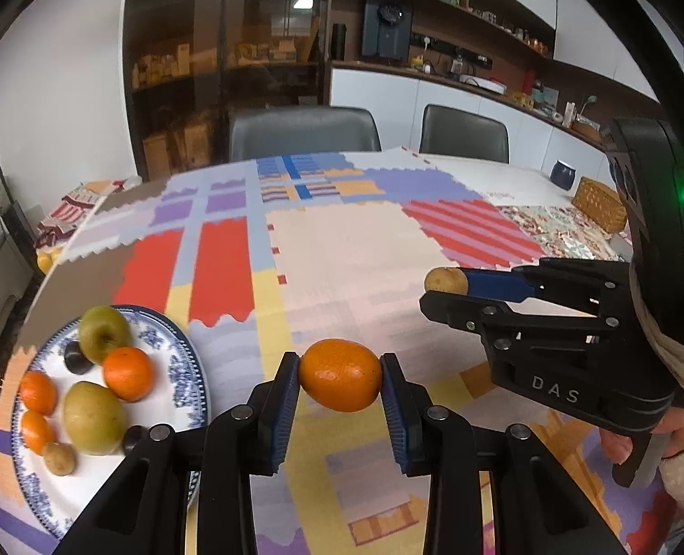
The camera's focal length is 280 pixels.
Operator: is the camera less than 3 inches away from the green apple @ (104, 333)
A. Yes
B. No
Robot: B. No
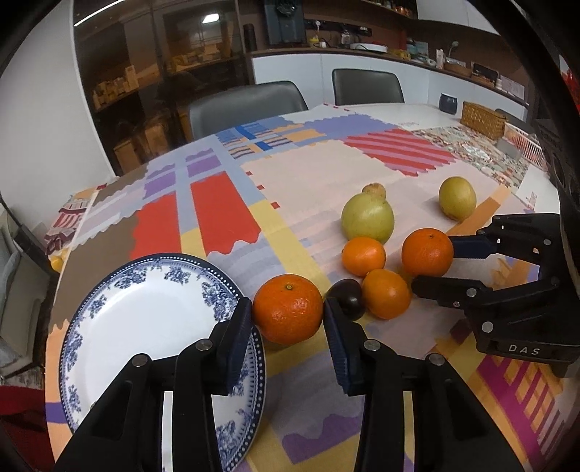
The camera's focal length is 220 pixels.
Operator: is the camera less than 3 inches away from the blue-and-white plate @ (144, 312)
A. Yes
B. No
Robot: B. No
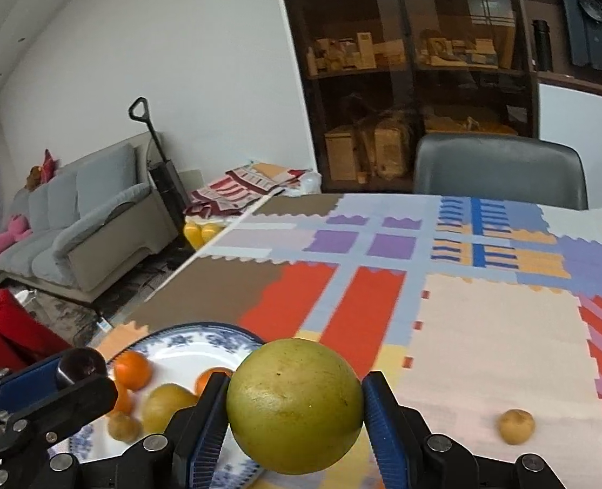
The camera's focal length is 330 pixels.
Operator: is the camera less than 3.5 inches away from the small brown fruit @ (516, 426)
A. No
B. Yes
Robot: A. No
